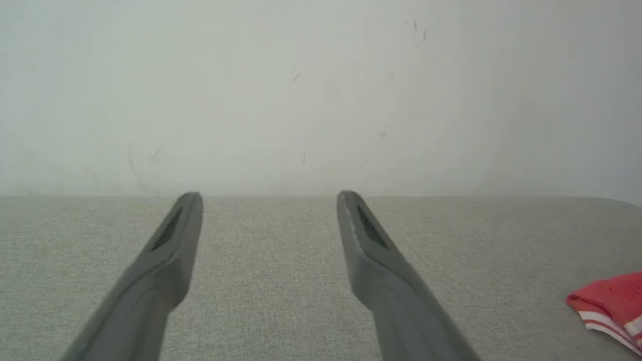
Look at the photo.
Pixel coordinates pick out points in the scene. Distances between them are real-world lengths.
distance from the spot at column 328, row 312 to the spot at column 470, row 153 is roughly 48 cm
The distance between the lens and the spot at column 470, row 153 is 63 cm.
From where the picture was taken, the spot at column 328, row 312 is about 25 cm away.
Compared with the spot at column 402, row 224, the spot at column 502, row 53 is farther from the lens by 18 cm.
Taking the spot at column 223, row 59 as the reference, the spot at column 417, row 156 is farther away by 16 cm.
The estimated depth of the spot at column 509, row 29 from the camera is 53 cm.
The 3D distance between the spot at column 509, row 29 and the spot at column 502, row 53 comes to 4 cm.
